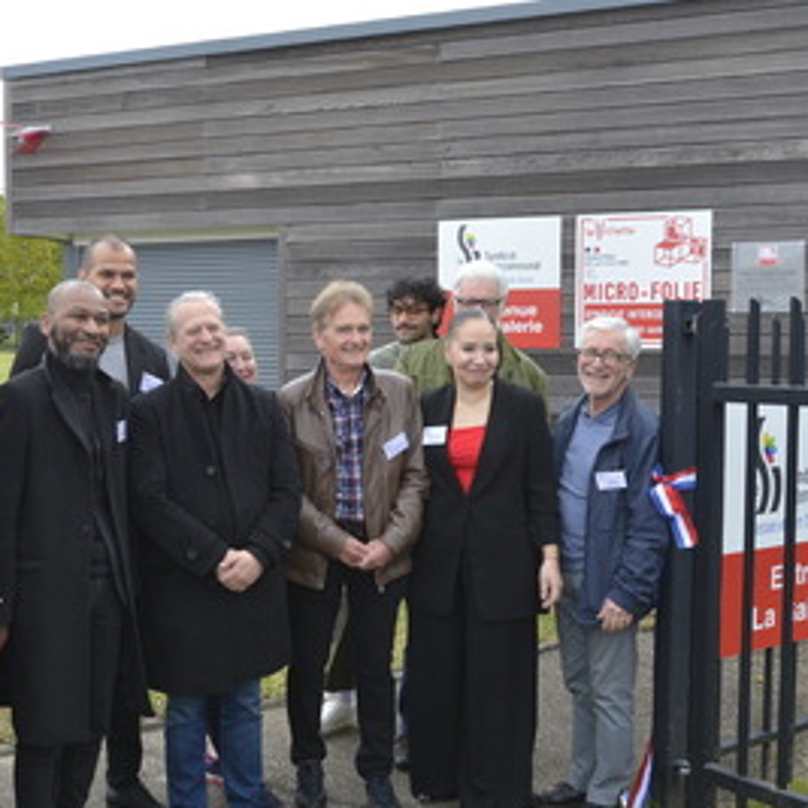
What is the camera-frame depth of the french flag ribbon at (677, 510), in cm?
440.2
